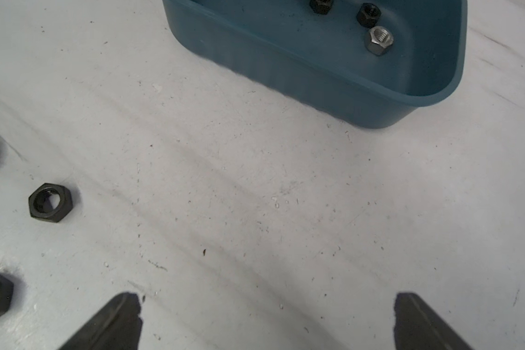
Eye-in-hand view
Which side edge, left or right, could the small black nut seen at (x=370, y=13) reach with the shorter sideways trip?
right
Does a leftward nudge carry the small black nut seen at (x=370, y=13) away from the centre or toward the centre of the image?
toward the centre
